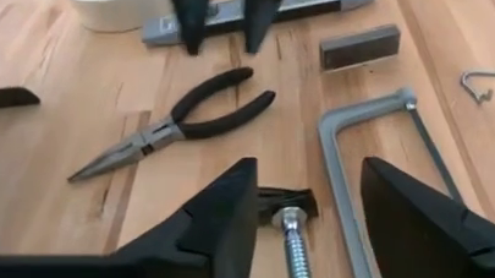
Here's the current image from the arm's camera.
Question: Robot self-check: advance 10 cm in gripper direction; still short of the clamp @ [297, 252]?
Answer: no

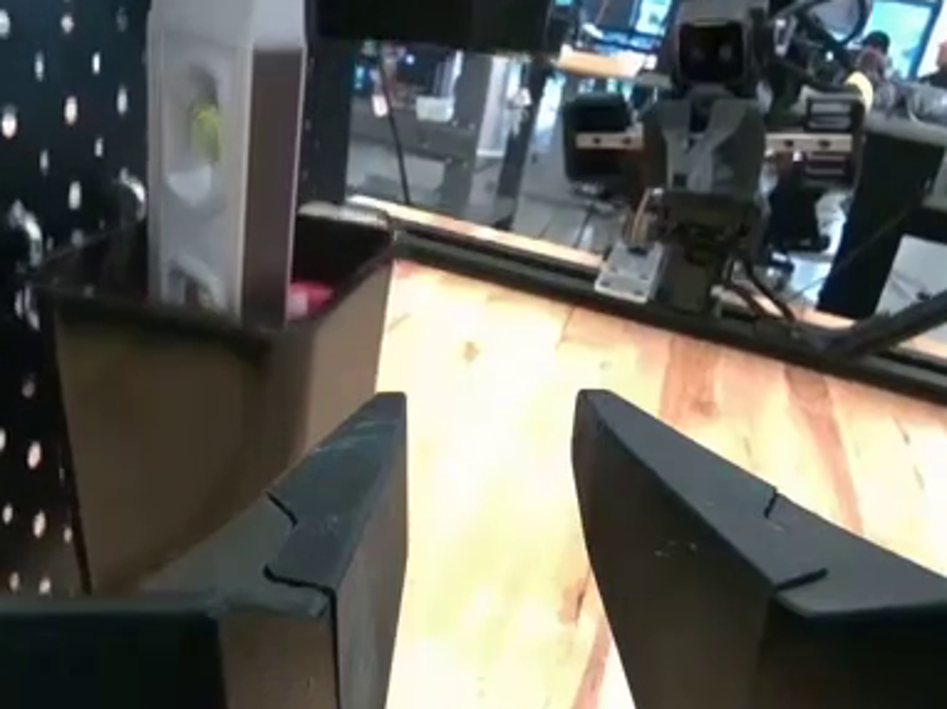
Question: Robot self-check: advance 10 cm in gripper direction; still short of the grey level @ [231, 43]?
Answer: no

